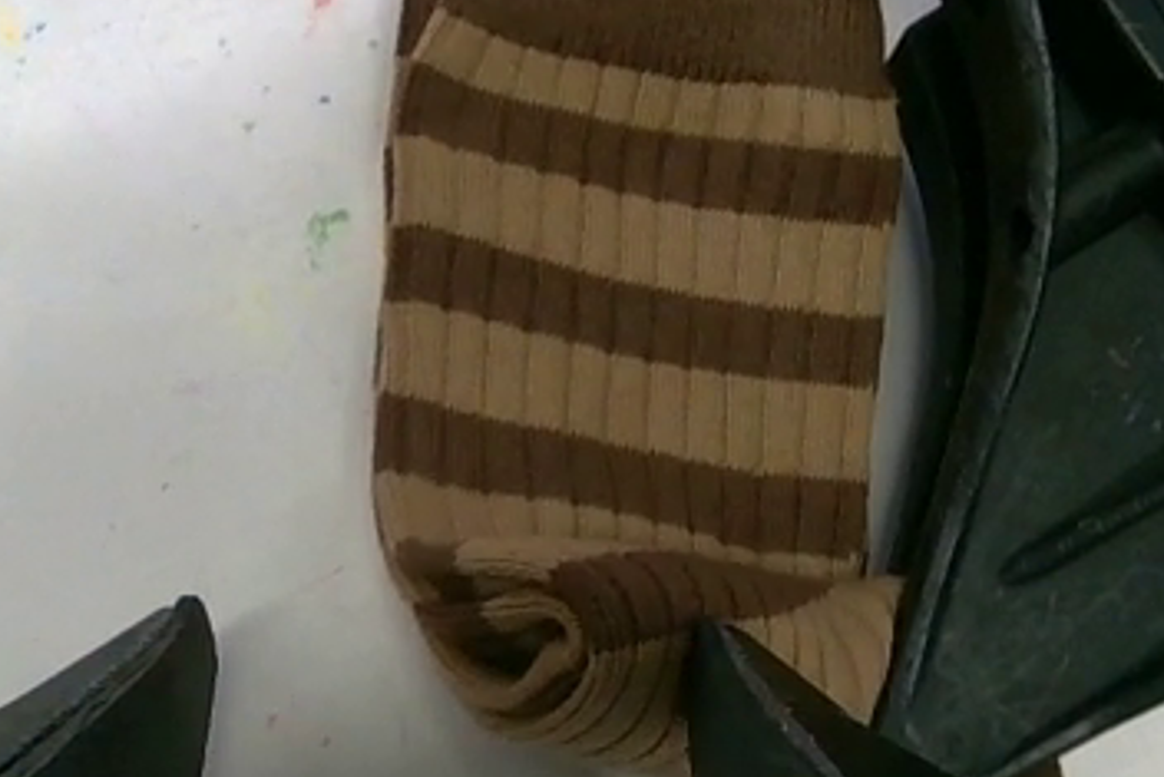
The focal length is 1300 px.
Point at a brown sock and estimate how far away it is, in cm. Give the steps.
Position in the image: (646, 137)
Opposite edges: (389, 281), (881, 285)
Size in the image = √((881 − 389)² + (285 − 281)²) = 492 px
Actual size ≈ 7.2 cm
Distance = focal length × actual size / size in the image = 1300 × 7.2 / 492 = 19.0 cm
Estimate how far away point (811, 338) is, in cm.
18.8
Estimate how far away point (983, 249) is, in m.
0.19
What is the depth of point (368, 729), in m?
0.17
